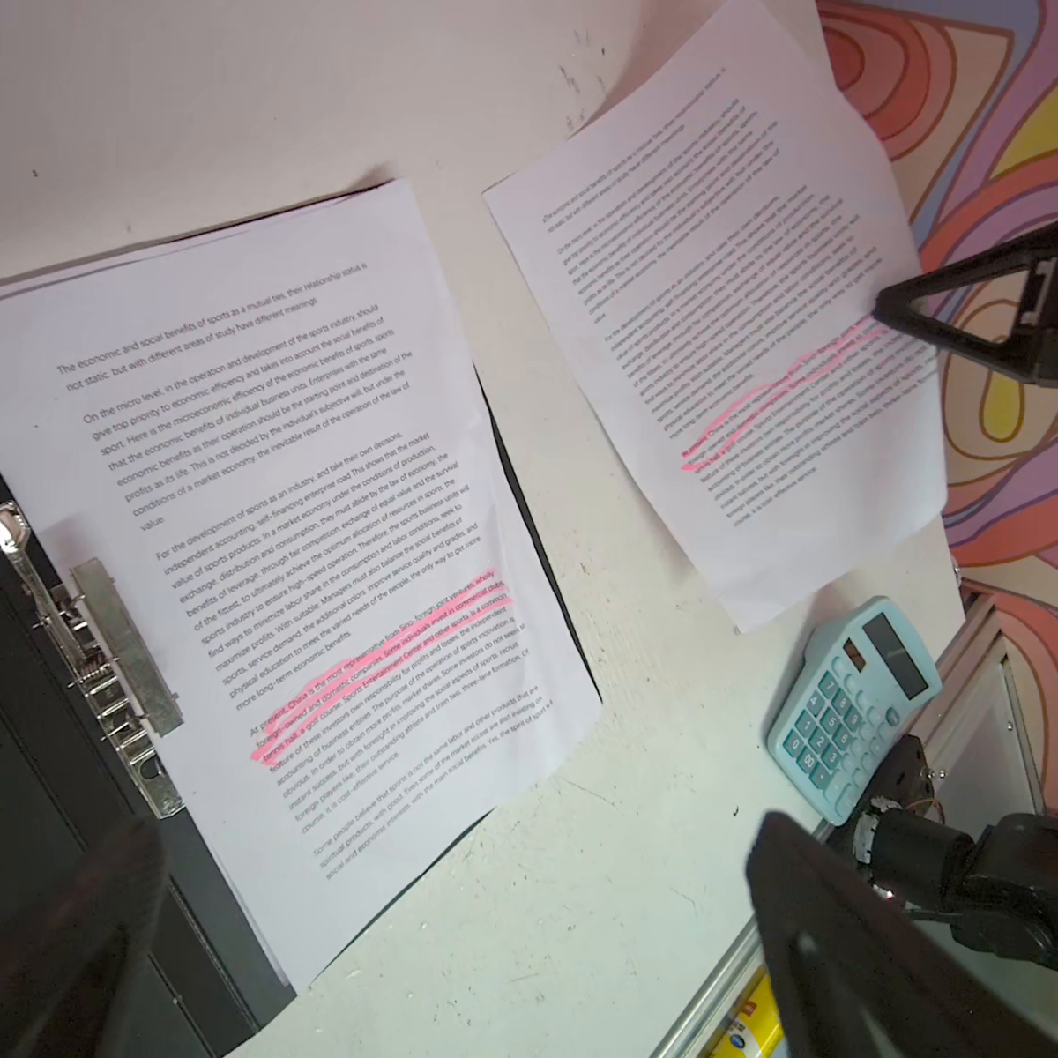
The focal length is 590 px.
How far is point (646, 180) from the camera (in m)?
0.392
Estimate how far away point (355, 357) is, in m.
0.292
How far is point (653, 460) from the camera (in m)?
0.392
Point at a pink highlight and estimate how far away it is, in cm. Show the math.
Location: (338, 685)
Opposite edges: (254, 751), (500, 581)
Apparent size = √((500 − 254)² + (751 − 581)²) = 299 px
True size ≈ 14.4 cm
Distance from the camera = focal length × true size ÷ apparent size = 590 × 14.4 ÷ 299 = 28.4 cm
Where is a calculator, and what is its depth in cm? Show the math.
Location: (867, 681)
Opposite edges: (791, 780), (906, 619)
Apparent size = √((906 − 791)² + (780 − 619)²) = 198 px
True size ≈ 14.9 cm
Distance from the camera = focal length × true size ÷ apparent size = 590 × 14.9 ÷ 198 = 44.4 cm
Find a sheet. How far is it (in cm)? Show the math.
Location: (226, 406)
Opposite edges: (162, 254), (476, 818)
Apparent size = √((476 − 162)² + (818 − 254)²) = 646 px
True size ≈ 30.0 cm
Distance from the camera = focal length × true size ÷ apparent size = 590 × 30.0 ÷ 646 = 27.4 cm
